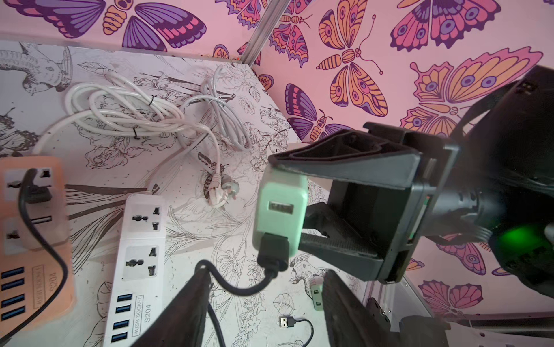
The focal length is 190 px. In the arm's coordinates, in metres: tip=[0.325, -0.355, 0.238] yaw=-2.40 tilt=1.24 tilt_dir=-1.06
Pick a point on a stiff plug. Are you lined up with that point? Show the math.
Stiff plug: at (273, 253)
Spot straight below the gripper: (268, 280)
Gap right in the picture: about -0.003 m
Gap up in the picture: about 0.009 m
Picture right, in the arm's axes = (cos(yaw), sin(yaw)) = (cos(-2.40), sin(-2.40)) = (-0.737, -0.675)
Picture up, in the arm's axes = (-sin(yaw), cos(yaw)) = (0.675, -0.737)
Move = gap right * picture right + gap up * picture up = -0.003 * (-0.737, -0.675) + 0.009 * (0.675, -0.737) = (0.008, -0.005) m
Target = tip + move = (0.325, -0.355) + (0.008, -0.005) = (0.333, -0.360) m
Distance to move = sqrt(0.008^2 + (-0.005)^2) = 0.009 m
Lined up (within 0.02 m)? 0.009 < 0.02, so yes
